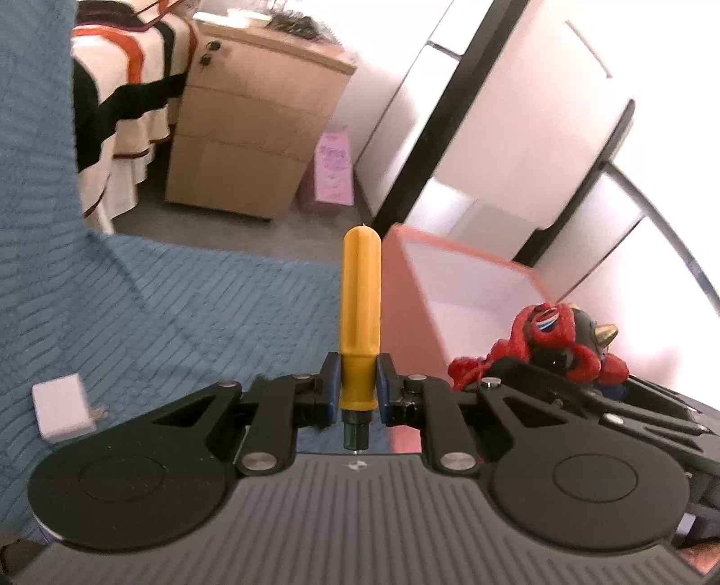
Give the position of the yellow tube in the camera frame (x right, y down, z forward), in centimeters. -> (0.2, -1.9, 16.7)
